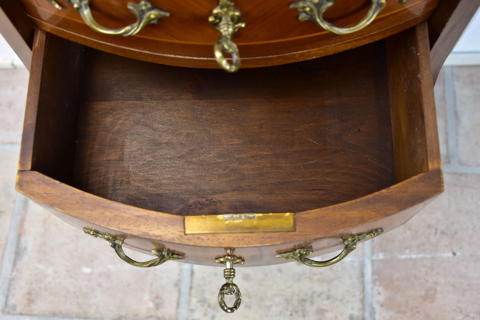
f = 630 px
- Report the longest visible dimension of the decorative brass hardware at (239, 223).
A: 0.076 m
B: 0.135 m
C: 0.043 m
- A
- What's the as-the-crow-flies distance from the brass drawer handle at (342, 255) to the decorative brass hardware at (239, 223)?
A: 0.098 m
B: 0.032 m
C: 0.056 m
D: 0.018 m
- A
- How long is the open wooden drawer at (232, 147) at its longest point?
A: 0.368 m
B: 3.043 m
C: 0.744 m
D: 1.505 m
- A
